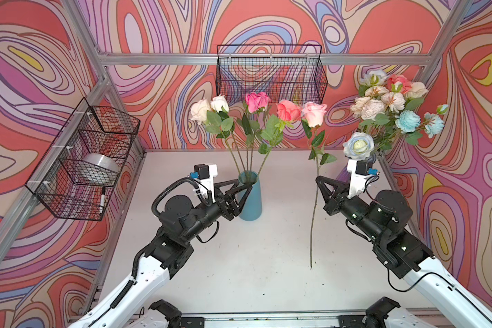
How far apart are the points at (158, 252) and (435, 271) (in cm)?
55.2
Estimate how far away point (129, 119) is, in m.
0.861
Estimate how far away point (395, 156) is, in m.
1.187
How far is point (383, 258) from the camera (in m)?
0.526
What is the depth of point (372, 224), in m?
0.562
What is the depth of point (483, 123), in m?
0.730
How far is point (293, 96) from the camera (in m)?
1.069
